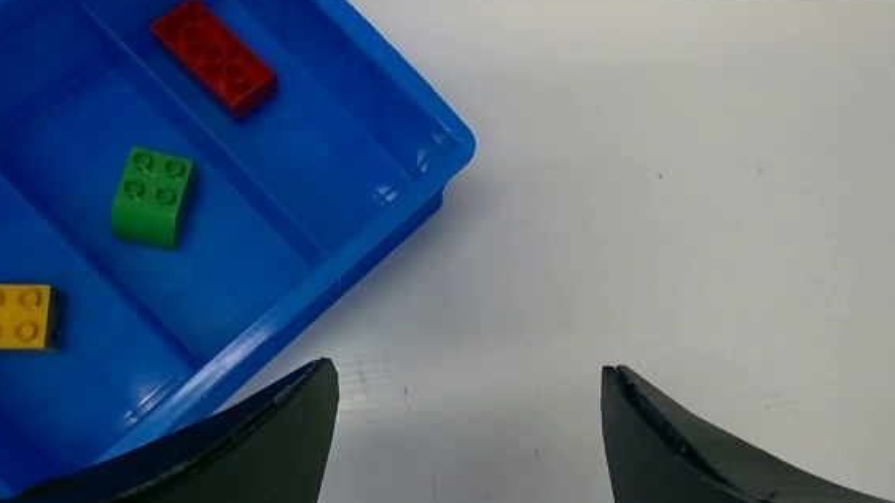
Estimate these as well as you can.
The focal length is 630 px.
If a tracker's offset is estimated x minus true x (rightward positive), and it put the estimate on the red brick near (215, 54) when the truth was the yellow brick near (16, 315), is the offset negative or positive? positive
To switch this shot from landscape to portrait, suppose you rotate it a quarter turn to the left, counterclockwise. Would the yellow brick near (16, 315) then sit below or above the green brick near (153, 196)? below
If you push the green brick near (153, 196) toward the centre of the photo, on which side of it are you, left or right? left
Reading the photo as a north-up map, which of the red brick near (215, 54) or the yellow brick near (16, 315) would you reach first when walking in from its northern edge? the red brick
